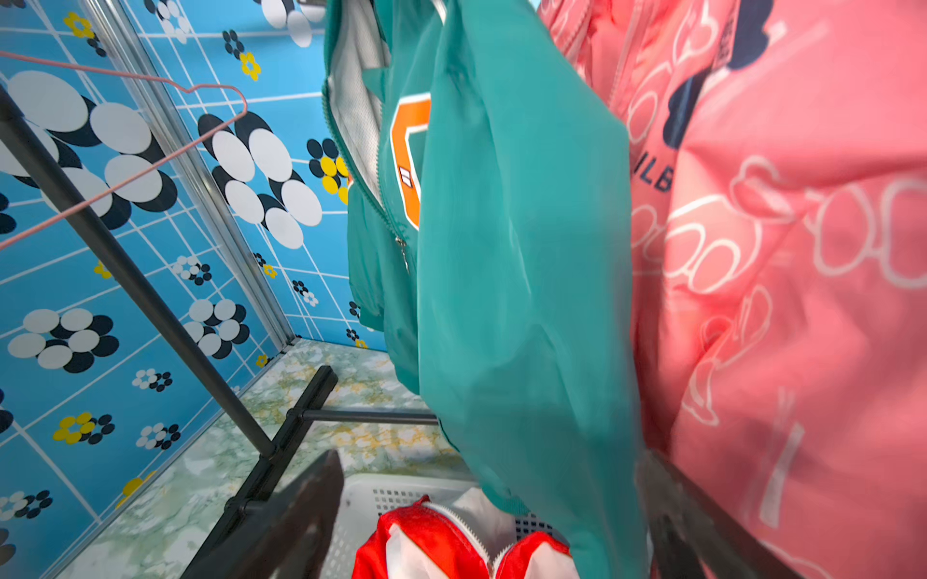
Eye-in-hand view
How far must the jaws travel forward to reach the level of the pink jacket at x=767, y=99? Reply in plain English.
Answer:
The forward offset of the pink jacket at x=767, y=99 from the gripper's fingertips along the gripper's axis is 4.0cm.
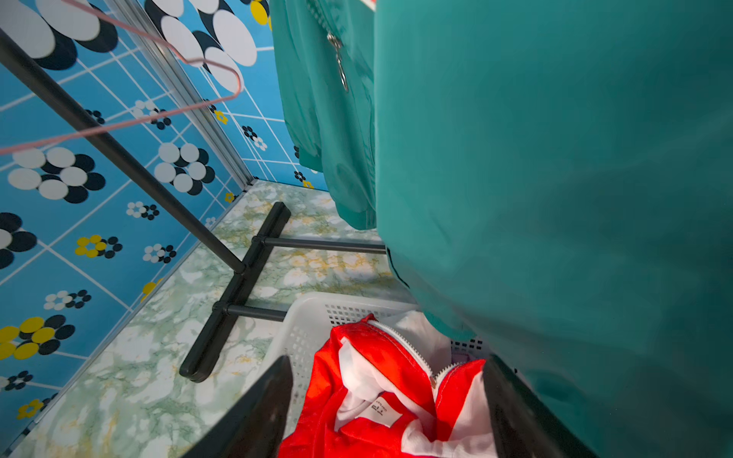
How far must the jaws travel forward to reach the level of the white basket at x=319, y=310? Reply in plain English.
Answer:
The forward offset of the white basket at x=319, y=310 from the gripper's fingertips along the gripper's axis is 26.1cm.
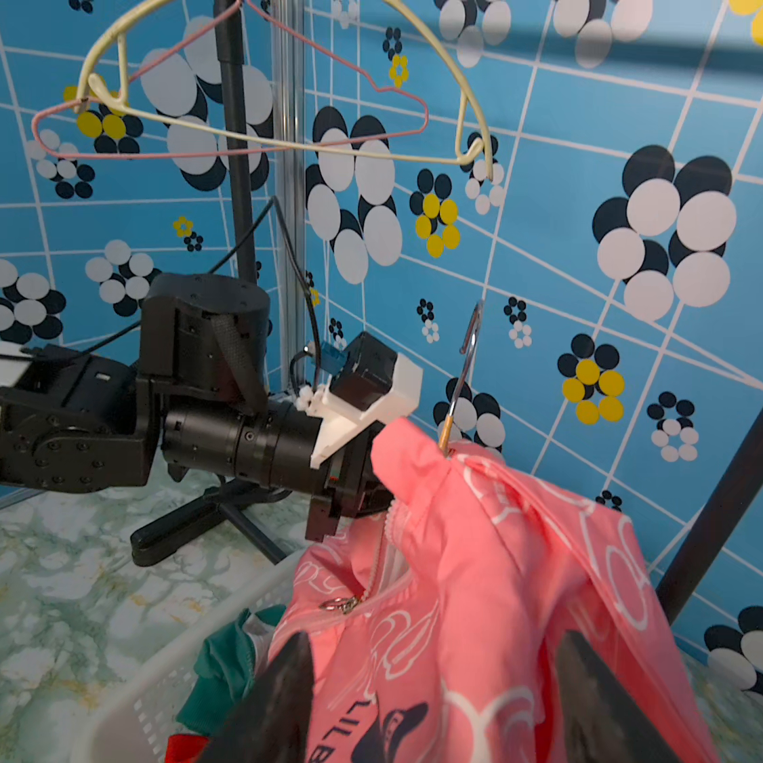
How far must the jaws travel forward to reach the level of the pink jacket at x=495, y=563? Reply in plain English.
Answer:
The forward offset of the pink jacket at x=495, y=563 from the gripper's fingertips along the gripper's axis is 4.7cm.
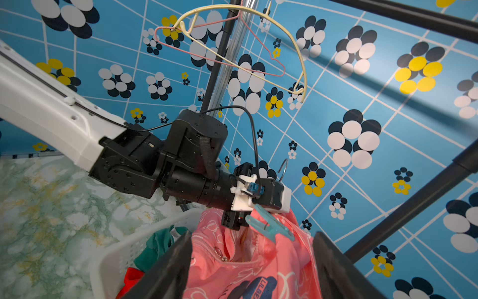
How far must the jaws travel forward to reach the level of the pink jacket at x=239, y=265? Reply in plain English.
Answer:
The forward offset of the pink jacket at x=239, y=265 from the gripper's fingertips along the gripper's axis is 8.4cm.
